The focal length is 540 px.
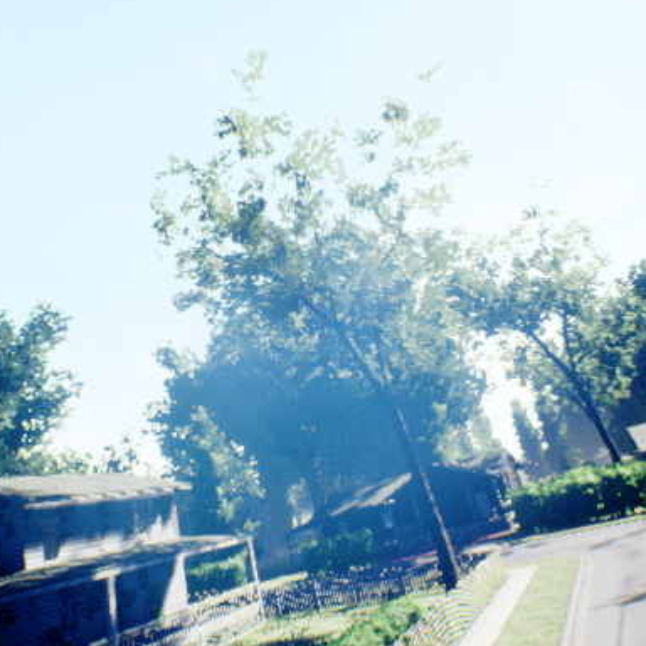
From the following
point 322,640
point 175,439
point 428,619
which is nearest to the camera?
point 428,619

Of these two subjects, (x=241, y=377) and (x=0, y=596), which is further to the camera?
(x=241, y=377)

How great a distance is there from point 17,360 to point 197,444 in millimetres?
22610

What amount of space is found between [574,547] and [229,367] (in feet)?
182

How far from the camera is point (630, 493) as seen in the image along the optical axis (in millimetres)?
38120

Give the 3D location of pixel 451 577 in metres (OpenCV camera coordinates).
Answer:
(5.45, 10.94, 23.98)

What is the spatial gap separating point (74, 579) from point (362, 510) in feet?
137

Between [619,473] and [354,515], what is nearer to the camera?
[619,473]

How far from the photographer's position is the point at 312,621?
26687mm

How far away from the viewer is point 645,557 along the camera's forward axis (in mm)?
23296

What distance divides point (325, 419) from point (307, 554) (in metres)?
33.1

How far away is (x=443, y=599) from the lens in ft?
57.9

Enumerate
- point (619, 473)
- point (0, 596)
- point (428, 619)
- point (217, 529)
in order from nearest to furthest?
point (428, 619), point (0, 596), point (619, 473), point (217, 529)

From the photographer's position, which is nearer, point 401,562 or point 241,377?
point 401,562

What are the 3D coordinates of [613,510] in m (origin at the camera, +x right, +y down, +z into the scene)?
(19.67, 12.77, 38.41)

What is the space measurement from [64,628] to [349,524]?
1494 inches

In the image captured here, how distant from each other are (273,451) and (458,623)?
63.8m

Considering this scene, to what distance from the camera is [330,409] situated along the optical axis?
74.3 meters

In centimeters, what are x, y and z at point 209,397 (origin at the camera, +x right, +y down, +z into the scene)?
(-1703, 1110, 7955)

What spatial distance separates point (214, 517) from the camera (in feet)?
189

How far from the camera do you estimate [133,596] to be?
1118 inches

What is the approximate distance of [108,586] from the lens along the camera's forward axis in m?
21.6

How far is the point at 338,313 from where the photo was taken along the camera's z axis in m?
33.8
